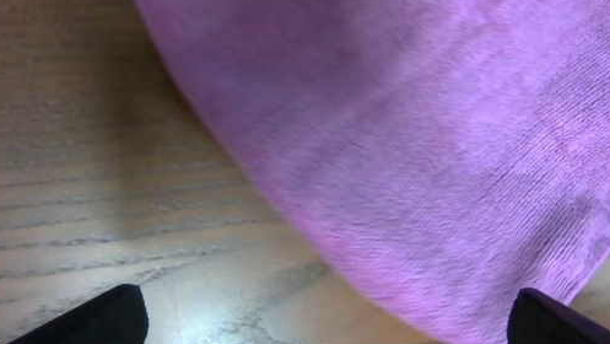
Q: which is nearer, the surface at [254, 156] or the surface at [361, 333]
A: the surface at [254, 156]
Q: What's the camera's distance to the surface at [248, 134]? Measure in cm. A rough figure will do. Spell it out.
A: sixteen centimetres
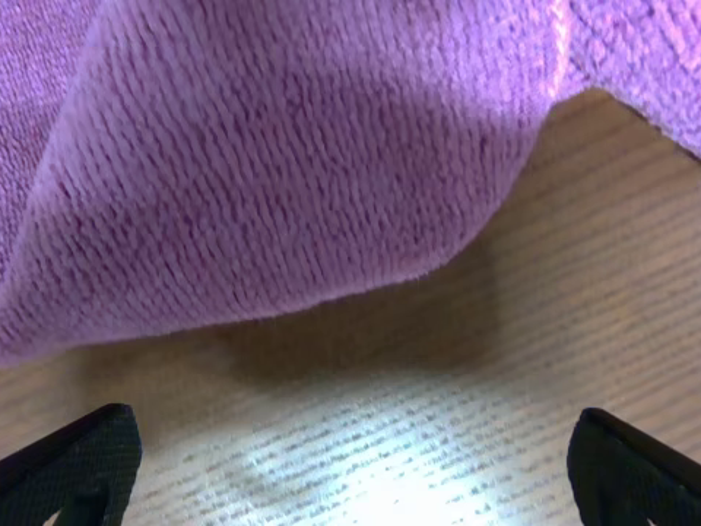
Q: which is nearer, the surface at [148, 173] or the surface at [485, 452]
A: the surface at [148, 173]
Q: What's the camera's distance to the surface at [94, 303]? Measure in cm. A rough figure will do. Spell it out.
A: eight centimetres
